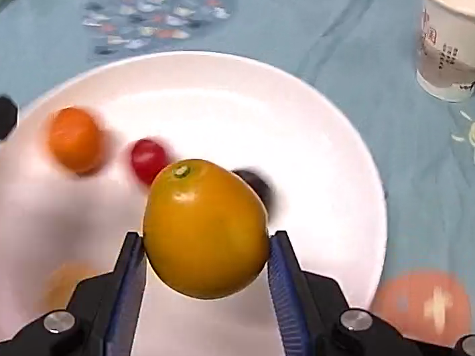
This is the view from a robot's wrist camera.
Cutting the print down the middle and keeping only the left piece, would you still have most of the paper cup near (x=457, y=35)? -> no
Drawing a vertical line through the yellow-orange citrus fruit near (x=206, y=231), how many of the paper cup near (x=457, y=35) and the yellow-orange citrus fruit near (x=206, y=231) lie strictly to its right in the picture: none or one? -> one
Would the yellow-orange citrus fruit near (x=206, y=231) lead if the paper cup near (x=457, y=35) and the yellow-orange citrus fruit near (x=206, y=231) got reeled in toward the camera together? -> yes
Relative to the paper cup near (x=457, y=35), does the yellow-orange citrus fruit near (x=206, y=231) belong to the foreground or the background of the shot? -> the foreground
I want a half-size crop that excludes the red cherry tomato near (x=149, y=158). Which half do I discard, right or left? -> left
